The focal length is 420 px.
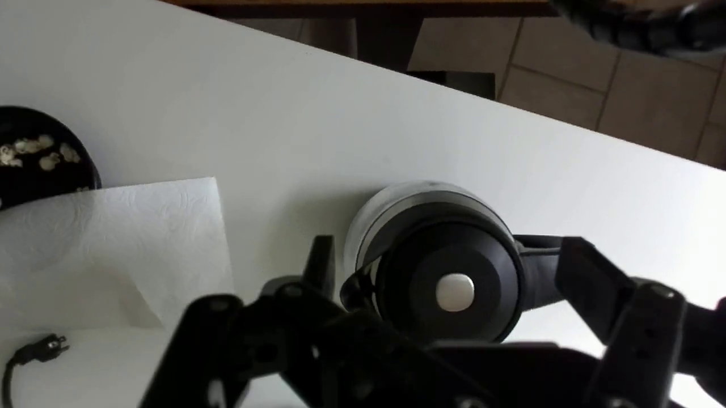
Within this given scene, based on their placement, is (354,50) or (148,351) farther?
(354,50)

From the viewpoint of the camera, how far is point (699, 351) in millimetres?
112

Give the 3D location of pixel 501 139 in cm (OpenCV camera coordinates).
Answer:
(16.2, -7.9, 49.5)

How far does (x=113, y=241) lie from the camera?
0.456m

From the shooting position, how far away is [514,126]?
49.4 cm

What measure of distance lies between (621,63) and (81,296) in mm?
1331

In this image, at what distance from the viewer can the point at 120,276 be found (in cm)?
47.0

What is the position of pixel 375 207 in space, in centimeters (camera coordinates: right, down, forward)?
(0.9, 0.2, 37.3)

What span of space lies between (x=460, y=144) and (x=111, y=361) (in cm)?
49.8

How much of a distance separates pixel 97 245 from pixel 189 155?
0.138m

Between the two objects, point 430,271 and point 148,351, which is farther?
point 148,351

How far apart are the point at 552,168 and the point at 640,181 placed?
0.105m

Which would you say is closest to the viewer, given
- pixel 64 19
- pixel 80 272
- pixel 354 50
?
pixel 80 272

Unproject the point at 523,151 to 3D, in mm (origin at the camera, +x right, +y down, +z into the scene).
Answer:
(188, -65, 495)

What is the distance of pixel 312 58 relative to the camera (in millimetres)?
492

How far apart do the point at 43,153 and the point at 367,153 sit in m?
0.378

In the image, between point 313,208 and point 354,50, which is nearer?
point 313,208

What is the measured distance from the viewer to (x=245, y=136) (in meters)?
0.496

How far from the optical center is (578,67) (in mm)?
1150

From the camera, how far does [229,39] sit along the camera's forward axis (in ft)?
1.612

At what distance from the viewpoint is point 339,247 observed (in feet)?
1.647

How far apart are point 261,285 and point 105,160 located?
9.42 inches

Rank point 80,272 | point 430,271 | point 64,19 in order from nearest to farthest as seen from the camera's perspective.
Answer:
point 430,271, point 80,272, point 64,19
